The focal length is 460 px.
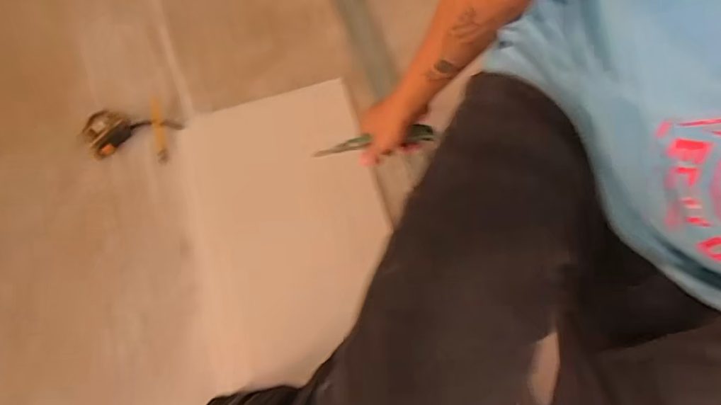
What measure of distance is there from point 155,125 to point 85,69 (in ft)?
0.70

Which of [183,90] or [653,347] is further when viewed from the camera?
[183,90]

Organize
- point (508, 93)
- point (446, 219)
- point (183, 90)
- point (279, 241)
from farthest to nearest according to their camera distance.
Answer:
point (183, 90) > point (279, 241) > point (508, 93) > point (446, 219)

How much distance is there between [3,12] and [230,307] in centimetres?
77.0

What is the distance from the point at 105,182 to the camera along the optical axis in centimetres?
76.8

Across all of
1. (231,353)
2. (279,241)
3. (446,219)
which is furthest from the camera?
(279,241)

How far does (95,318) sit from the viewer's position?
70.3 centimetres

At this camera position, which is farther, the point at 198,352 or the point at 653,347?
the point at 198,352

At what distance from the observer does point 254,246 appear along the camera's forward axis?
76.2cm

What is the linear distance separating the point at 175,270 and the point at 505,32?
599 mm

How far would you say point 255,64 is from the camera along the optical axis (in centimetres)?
86.6

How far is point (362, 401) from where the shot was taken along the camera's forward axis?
0.23m

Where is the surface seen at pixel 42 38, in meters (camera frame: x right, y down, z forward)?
(-0.619, -0.319, 0.890)

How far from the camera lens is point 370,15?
0.88 meters

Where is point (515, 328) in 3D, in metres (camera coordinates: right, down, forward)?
(0.086, 0.070, 0.254)

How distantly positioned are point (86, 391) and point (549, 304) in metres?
0.68

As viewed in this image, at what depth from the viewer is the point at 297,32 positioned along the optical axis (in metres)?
0.87

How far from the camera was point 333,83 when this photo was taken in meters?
0.84

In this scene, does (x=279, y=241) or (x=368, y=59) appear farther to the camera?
(x=368, y=59)

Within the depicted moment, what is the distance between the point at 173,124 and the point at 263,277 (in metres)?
0.32

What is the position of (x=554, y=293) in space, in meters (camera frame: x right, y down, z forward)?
(0.121, 0.057, 0.286)

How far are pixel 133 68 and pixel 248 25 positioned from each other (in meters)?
0.23

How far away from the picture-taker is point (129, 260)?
2.407 feet
